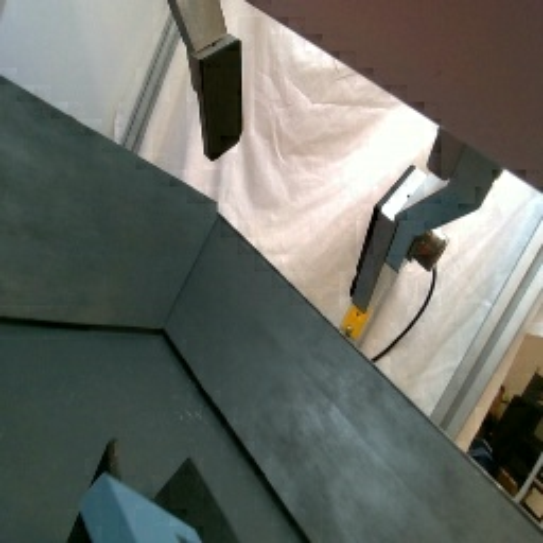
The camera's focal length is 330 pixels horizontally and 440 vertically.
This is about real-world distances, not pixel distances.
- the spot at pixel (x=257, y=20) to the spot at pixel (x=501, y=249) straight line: 663 millimetres
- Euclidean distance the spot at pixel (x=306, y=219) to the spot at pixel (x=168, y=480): 466 millimetres
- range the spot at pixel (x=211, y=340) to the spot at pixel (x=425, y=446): 315 millimetres
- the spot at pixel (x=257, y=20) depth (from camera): 817 millimetres
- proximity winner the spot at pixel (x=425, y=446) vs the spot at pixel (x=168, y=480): the spot at pixel (x=168, y=480)
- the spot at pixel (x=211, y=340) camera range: 511 millimetres
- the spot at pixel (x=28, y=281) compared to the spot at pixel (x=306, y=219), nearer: the spot at pixel (x=28, y=281)
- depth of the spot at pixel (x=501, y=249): 502 millimetres
